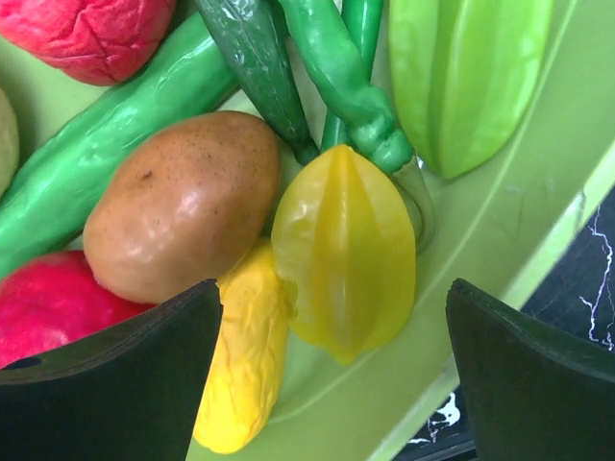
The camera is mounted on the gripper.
Prompt: Range to the brown fruit located at (182, 202)? (in metres) Leave out the unit.
Response: 0.143

Prompt: Find the distance between the yellow star fruit located at (345, 245) and the camera. (in metres) Leave out the unit.
Response: 0.152

Prompt: Which has the larger distance to the camera, the spot at pixel (471, 323) or the spot at pixel (469, 134)?
Response: spot at pixel (469, 134)

Prompt: How far off is the spot at pixel (518, 323) from whoever took this picture? (in metres) Leave out the unit.
Response: 0.098

Prompt: Which is nearer to the camera, would you say: the spot at pixel (324, 128) or the spot at pixel (100, 231)?
Response: spot at pixel (100, 231)

Prompt: Say which is nearer to the lens: the spot at pixel (394, 310) or the spot at pixel (602, 317).
Response: spot at pixel (394, 310)

Prompt: How far apart, point to point, are the yellow star fruit located at (345, 245) and the brown fruit located at (182, 202)? (in metres) Leave out the unit.
Response: 0.059

Prompt: Estimate how far the spot at pixel (324, 128) lies from the spot at pixel (469, 134) in the physical scene. (in metres) Leave out the unit.
Response: 0.060

